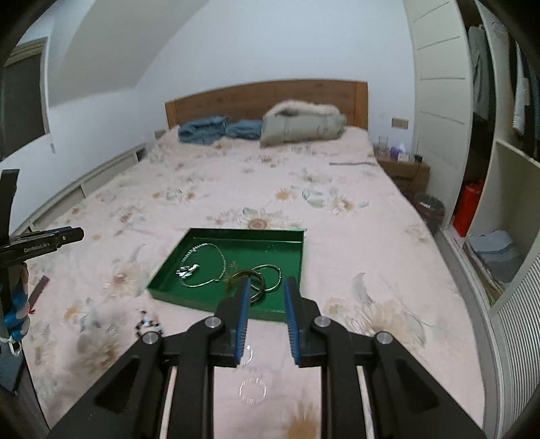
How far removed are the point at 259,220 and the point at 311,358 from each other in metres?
0.52

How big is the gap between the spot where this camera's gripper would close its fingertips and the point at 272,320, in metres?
0.22

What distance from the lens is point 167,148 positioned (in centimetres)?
146.6

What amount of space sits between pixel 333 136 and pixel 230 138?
2.411ft

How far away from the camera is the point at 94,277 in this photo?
42.0 cm

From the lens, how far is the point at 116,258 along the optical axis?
48.2 cm

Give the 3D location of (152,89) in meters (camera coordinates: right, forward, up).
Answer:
(-1.218, 1.592, 1.454)

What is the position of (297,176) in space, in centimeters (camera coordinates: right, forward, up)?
(12.3, 83.6, 20.8)

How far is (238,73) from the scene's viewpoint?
141.2 cm

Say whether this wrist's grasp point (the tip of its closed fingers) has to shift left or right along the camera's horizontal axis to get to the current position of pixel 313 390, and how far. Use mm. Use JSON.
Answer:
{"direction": "right", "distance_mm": 62}

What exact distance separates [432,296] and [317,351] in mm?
400

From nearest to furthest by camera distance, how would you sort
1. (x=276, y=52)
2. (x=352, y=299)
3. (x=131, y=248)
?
(x=352, y=299), (x=131, y=248), (x=276, y=52)

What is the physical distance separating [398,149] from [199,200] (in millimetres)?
1437

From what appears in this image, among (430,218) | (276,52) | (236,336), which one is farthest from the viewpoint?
(276,52)

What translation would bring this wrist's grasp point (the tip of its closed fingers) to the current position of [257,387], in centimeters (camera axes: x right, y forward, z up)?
(-1.5, 10.0, -19.2)

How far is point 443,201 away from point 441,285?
1163 millimetres

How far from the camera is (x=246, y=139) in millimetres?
1408

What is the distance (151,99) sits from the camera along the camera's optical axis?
1.66 metres

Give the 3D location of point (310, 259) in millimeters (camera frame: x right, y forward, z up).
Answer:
(92, 435, -70)

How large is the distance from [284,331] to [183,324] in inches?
7.08

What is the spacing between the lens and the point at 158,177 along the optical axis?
1.05 meters

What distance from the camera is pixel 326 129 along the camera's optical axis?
1125 mm

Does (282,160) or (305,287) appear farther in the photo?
(282,160)

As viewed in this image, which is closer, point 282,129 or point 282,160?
point 282,160

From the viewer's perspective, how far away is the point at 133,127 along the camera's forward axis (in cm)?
175.0

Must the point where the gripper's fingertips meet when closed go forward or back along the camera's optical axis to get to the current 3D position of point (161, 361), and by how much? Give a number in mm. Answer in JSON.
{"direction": "back", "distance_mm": 73}

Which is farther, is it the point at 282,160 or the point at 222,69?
the point at 222,69
